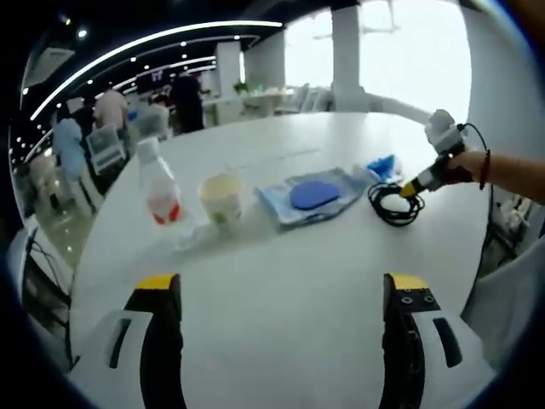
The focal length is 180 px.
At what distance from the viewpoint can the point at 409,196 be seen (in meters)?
0.291

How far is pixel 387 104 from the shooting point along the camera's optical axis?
1932 millimetres

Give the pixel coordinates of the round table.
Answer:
(282, 273)

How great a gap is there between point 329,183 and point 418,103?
2.305 meters

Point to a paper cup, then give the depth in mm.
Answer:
(221, 199), 229 mm

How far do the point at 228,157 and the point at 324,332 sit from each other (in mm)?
516

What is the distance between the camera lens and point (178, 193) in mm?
211

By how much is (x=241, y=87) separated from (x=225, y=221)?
361.0 centimetres

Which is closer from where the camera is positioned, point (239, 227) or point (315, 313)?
point (315, 313)

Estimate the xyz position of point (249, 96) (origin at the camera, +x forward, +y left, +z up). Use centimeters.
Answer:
(292.5, 55.2, 190.3)

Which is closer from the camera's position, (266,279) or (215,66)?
(266,279)

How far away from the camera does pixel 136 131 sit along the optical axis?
1.602m

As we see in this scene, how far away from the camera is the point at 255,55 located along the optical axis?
4415 mm

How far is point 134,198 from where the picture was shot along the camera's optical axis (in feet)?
1.233

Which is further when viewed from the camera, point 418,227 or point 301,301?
point 418,227

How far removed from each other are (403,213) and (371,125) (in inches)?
33.54

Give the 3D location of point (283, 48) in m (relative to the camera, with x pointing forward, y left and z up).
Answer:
(3.371, -0.083, 3.781)

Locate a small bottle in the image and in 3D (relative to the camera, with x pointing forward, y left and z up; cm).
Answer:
(160, 187), at (18.7, 14.6, 1.5)

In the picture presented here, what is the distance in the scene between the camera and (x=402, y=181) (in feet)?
1.326

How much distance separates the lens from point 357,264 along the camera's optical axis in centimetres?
22.5
